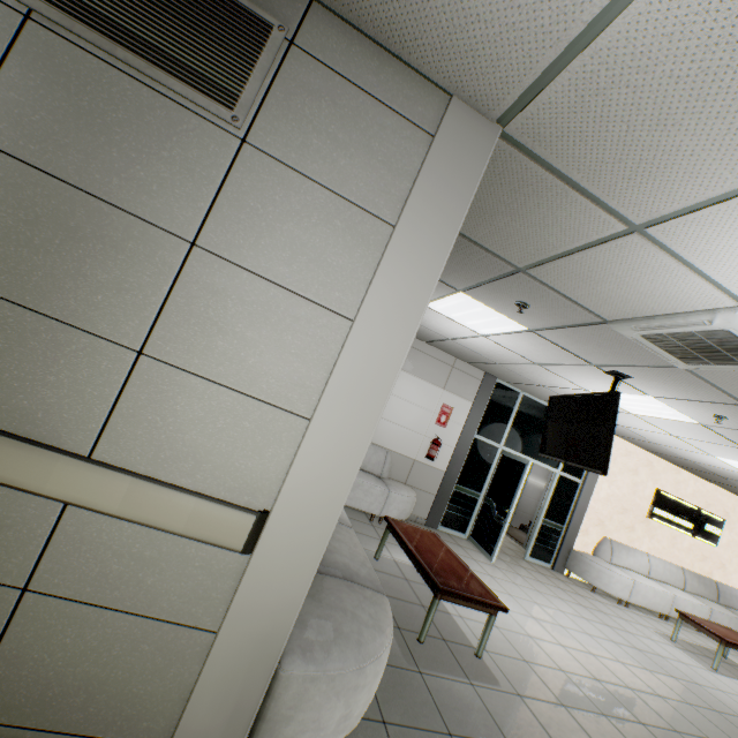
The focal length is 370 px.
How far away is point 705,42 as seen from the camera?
119 centimetres

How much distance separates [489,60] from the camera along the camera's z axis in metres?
1.53

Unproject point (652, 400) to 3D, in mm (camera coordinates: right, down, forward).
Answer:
(3770, 422, 4914)

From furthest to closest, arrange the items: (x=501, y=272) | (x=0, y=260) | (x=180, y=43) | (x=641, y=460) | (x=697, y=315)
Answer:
(x=641, y=460) > (x=501, y=272) > (x=697, y=315) > (x=180, y=43) > (x=0, y=260)

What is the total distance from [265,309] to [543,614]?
6.02 m

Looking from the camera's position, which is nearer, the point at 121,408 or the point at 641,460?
the point at 121,408

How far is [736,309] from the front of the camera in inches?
94.3

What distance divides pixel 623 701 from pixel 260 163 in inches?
226

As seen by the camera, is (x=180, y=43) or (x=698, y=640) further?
(x=698, y=640)

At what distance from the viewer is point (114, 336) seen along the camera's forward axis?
1.44 metres

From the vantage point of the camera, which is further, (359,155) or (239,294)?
(359,155)

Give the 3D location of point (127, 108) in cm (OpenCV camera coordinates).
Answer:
(-94, -101, 143)

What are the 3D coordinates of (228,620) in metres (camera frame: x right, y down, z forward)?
(-0.59, 1.06, 1.55)

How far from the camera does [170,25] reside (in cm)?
144

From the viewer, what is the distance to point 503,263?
3068 mm

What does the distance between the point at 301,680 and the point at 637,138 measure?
279cm

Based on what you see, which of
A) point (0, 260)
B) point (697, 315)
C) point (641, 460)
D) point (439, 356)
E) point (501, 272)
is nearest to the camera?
point (0, 260)

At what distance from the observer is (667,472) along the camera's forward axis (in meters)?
8.89

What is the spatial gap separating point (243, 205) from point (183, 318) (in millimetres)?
536

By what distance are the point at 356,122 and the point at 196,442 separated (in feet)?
5.15

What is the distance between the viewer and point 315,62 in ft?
5.30

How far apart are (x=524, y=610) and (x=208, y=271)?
587 cm

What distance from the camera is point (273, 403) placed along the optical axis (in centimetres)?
161
